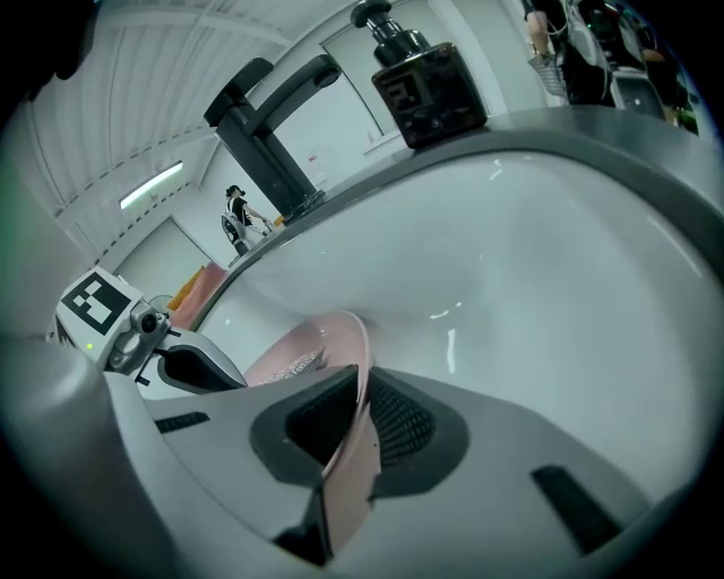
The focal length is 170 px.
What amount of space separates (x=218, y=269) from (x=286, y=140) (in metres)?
2.34

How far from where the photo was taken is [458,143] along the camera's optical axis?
0.08m

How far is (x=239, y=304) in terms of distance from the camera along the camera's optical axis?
0.28m

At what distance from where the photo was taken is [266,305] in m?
0.28

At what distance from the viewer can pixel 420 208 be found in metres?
0.12

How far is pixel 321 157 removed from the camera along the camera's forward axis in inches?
85.51

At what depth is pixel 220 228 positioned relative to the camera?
3355 millimetres

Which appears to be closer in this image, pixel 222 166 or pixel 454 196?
pixel 454 196

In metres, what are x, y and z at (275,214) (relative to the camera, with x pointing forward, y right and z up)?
(3.088, -1.771, 1.443)

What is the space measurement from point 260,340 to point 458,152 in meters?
0.36

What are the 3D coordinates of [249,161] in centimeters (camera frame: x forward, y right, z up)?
(14.3, -12.5, 13.7)

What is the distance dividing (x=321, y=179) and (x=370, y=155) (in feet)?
3.12

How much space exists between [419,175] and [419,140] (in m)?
0.03

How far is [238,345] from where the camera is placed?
254 millimetres

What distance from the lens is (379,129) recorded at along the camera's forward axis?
6.218 feet

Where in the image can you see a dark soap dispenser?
[424, 85]

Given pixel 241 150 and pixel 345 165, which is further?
pixel 345 165

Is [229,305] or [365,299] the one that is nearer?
[365,299]
